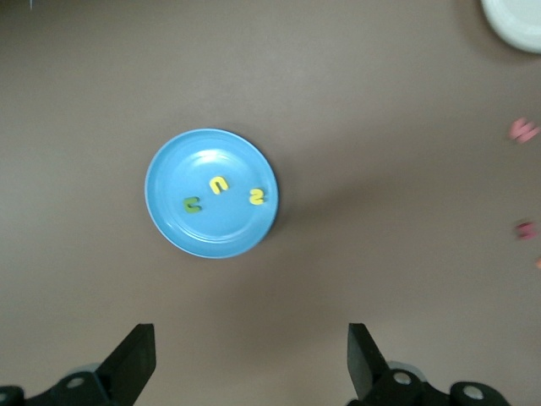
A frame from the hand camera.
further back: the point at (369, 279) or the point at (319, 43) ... the point at (369, 279)
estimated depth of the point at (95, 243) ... 53.6 centimetres
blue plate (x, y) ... (170, 204)
